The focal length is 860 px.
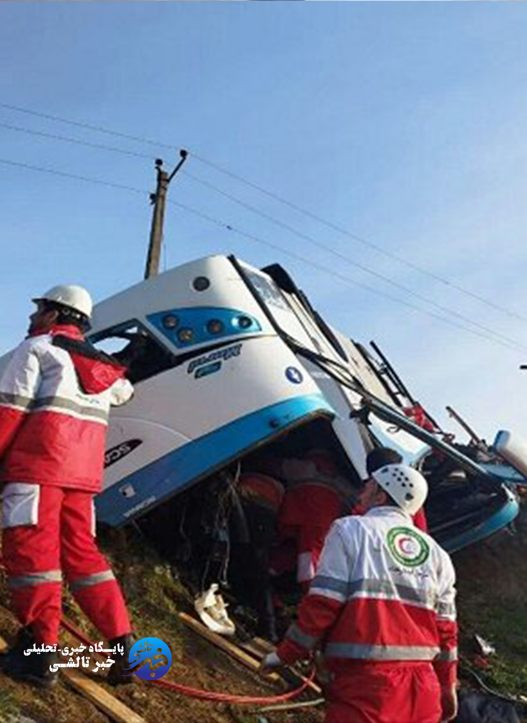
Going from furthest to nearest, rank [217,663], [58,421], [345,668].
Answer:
[217,663]
[58,421]
[345,668]

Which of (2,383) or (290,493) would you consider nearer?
(2,383)

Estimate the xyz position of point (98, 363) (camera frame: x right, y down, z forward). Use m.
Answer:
(-0.81, 0.01, 4.21)

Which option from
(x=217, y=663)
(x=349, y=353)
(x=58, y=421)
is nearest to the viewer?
(x=58, y=421)

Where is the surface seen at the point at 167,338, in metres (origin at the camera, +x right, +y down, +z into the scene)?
(-0.68, -0.16, 6.10)

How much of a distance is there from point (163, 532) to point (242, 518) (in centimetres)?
65

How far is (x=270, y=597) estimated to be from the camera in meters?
5.96

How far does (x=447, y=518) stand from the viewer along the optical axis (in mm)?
7031

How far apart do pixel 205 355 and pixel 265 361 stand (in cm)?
42

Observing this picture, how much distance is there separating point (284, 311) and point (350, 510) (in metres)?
1.66

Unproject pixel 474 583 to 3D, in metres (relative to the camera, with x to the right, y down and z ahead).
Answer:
(2.14, 2.26, 8.74)

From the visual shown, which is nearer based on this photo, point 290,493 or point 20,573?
point 20,573

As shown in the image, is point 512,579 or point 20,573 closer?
point 20,573

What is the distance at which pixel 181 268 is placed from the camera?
6434mm

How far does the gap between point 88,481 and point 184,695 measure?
123 centimetres

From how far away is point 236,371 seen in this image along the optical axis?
574cm

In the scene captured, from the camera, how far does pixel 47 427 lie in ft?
12.7

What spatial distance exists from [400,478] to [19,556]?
168 cm

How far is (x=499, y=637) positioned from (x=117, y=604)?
4520 millimetres

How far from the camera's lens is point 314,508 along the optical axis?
19.9 ft

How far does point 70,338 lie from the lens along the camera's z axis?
4.18 meters

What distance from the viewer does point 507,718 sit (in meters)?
5.12

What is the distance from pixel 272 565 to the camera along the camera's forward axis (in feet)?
21.3
